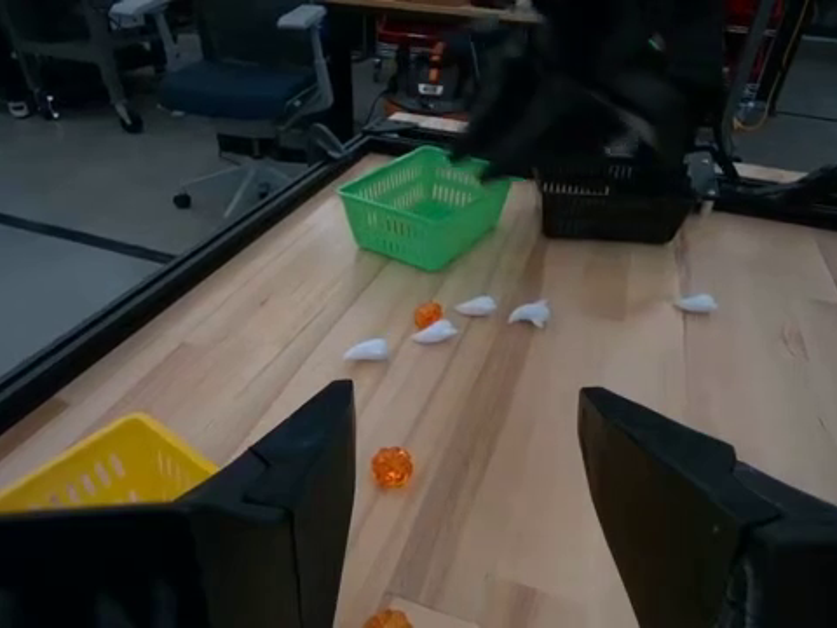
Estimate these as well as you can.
(1) How far do I shift left or right to line up with the orange trinket near [394, 459], in cm? Just the number. Use signs: + is right.
Solution: -4.0
(2) wrist camera: gripper needs up or down to point at the orange trinket near [394, 459]?
Solution: down
(3) What is the distance between the camera and the orange trinket near [394, 459], in cm? Just the number.
Solution: 31.6
